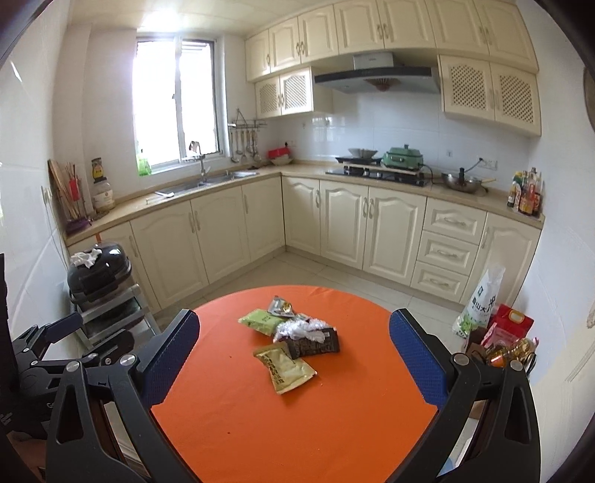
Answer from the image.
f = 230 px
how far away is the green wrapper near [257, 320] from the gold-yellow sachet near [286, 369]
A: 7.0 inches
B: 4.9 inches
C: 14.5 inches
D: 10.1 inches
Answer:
B
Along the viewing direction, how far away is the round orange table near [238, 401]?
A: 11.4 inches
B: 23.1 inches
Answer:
A
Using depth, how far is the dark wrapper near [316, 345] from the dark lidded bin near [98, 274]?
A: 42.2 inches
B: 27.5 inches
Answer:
B
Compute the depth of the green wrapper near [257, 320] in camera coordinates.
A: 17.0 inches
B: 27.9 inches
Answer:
A
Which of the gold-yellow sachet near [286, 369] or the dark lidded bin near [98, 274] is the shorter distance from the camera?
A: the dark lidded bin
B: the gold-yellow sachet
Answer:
B
